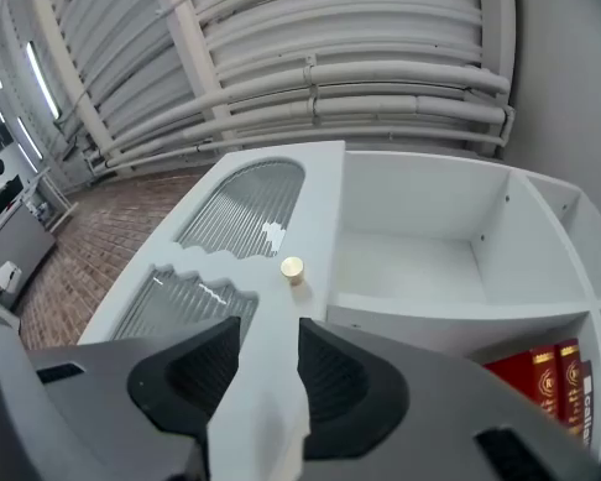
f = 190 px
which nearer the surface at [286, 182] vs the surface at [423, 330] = surface at [423, 330]
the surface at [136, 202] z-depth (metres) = 1.06
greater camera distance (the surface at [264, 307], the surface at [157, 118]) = surface at [157, 118]
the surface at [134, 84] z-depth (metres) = 1.01
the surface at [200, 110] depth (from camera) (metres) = 0.89
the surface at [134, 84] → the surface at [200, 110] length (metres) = 1.20
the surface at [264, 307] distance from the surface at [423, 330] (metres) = 0.17
